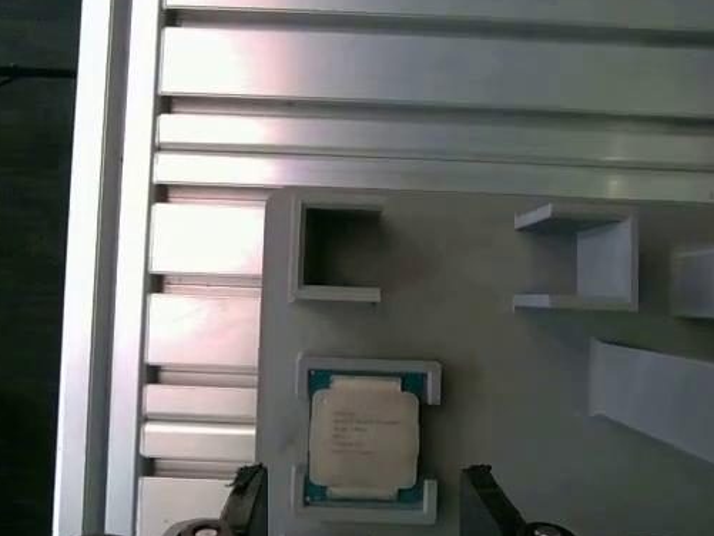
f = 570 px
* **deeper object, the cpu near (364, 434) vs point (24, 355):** point (24, 355)
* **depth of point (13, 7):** 108.6 centimetres
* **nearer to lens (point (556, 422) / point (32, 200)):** point (556, 422)
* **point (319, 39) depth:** 25.1 centimetres
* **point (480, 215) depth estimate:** 24.7 centimetres
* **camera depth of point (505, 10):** 25.6 centimetres
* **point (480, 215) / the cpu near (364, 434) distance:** 10.4 centimetres
